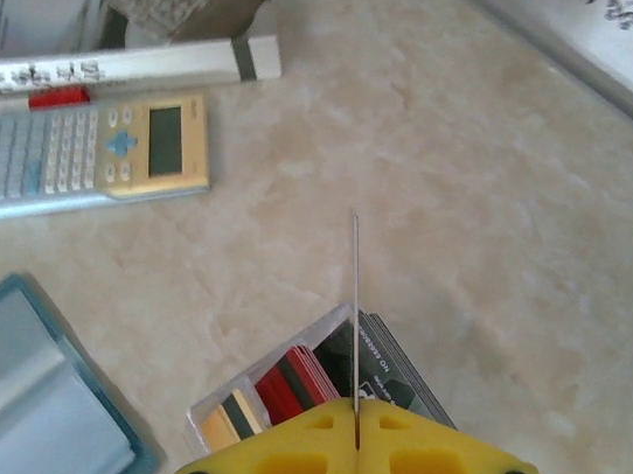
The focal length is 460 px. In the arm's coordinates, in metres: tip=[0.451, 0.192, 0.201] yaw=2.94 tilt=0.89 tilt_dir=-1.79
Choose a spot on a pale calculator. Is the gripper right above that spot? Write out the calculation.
Pale calculator: at (96, 153)
Going straight down, the gripper lands at: (346, 451)
Error right in the picture: about -0.173 m
Error up in the picture: about 0.189 m
Picture right, in the arm's axes = (cos(yaw), sin(yaw)) = (cos(2.94), sin(2.94)) = (-0.980, 0.200)
Picture up, in the arm's axes = (-sin(yaw), cos(yaw)) = (-0.200, -0.980)
Move = error right * picture right + error up * picture up = -0.173 * (-0.980, 0.200) + 0.189 * (-0.200, -0.980) = (0.132, -0.220) m
New position = tip + move = (0.451, 0.192) + (0.132, -0.220) = (0.583, -0.028) m
Distance to move = sqrt(0.132^2 + (-0.220)^2) = 0.257 m
Lined up (within 0.02 m)? 0.257 >= 0.02, so no
